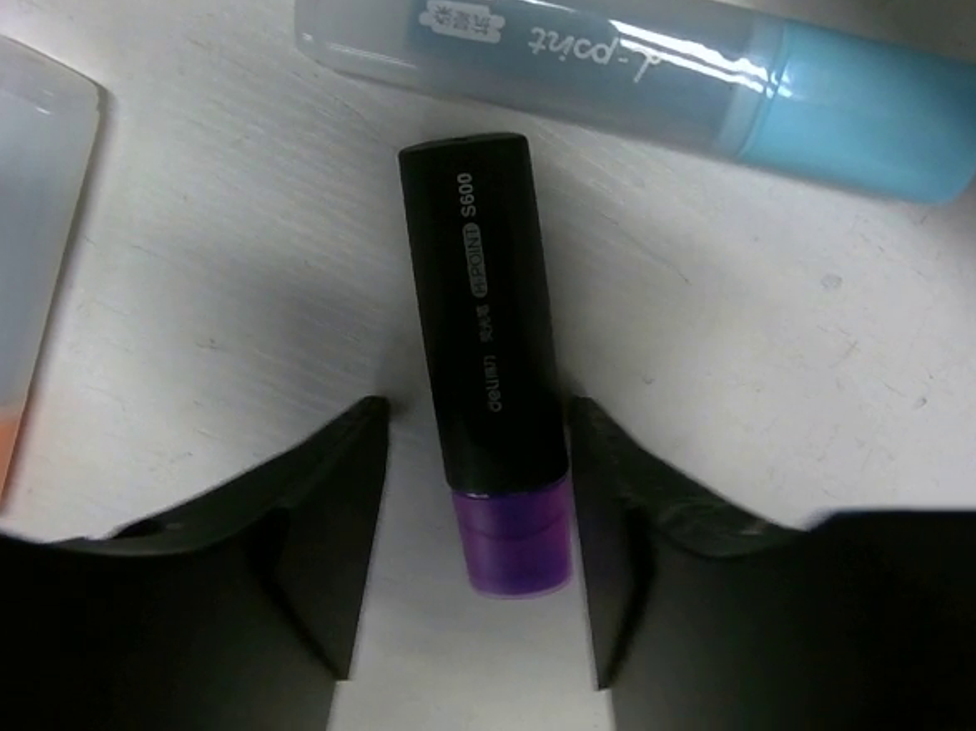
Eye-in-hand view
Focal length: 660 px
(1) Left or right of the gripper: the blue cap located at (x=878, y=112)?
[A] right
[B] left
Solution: A
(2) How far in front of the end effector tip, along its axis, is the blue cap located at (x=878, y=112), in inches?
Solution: 0.6 inches
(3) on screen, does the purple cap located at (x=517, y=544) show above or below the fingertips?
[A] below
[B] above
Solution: A
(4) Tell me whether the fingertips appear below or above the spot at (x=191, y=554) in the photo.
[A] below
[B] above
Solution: B
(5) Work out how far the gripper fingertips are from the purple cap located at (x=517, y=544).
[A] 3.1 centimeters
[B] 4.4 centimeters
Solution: A
